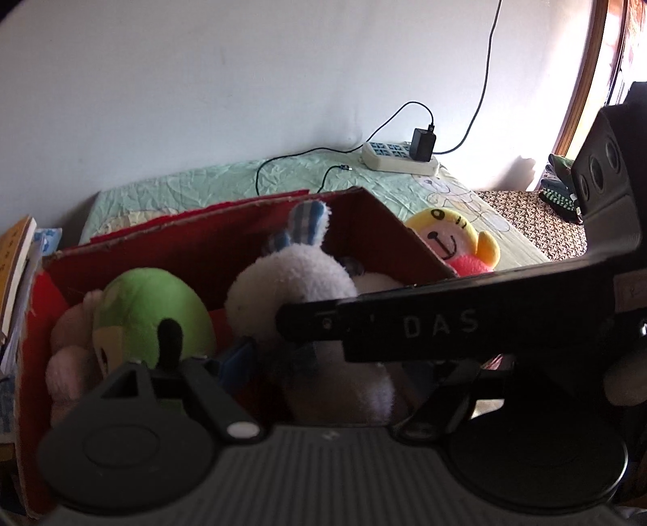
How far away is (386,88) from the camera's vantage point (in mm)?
597

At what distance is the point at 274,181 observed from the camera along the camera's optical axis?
0.522m

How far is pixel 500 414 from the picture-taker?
6.2cm

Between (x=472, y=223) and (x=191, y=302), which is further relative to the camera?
(x=472, y=223)

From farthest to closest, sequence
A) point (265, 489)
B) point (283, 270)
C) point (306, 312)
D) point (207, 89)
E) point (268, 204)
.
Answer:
point (207, 89) > point (268, 204) > point (283, 270) > point (306, 312) > point (265, 489)

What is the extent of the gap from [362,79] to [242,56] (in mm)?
265

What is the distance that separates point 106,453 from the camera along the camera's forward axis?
39 millimetres

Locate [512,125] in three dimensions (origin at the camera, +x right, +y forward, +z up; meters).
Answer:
(0.643, 0.853, 0.515)

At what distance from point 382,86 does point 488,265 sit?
505 mm

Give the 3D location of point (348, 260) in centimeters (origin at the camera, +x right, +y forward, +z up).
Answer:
(1.5, 29.5, 0.8)

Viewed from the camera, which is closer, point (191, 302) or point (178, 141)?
point (191, 302)

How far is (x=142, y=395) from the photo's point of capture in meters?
0.069

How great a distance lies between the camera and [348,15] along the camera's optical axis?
0.439 metres

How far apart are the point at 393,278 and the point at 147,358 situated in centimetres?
19.9

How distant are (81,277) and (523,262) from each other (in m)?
0.592

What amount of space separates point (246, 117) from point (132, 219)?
28.9 centimetres

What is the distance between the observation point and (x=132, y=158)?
1.478ft

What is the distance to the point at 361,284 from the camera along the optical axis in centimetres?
22.7

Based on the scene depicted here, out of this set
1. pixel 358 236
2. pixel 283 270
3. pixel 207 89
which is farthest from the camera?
pixel 207 89

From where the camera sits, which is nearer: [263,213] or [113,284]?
[113,284]

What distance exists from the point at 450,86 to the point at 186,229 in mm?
772

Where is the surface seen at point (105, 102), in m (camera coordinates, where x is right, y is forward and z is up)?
(-0.401, 0.352, 0.292)

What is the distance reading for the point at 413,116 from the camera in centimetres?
68.3
